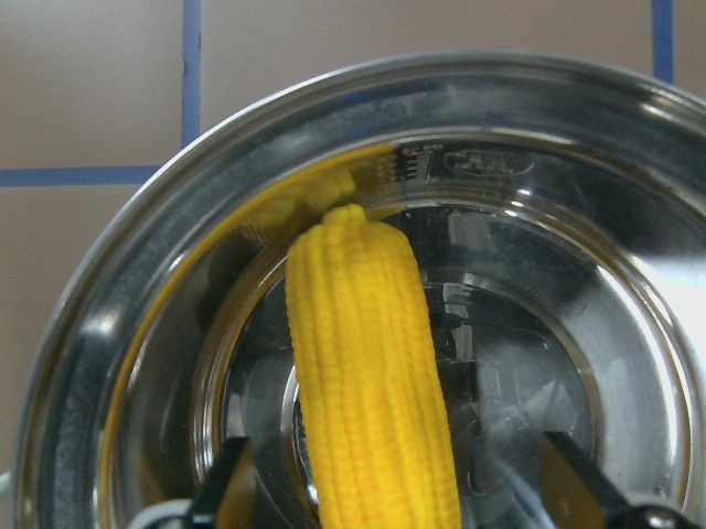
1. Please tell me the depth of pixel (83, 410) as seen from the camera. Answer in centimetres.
roughly 14.0 centimetres
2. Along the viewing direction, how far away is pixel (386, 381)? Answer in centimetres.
roughly 16.8 centimetres
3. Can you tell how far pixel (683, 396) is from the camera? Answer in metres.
roughly 0.189 metres
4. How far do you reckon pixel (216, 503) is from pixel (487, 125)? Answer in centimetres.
roughly 11.7 centimetres
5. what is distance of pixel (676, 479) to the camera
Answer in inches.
roughly 7.3 inches
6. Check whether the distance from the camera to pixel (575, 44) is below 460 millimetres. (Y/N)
Y
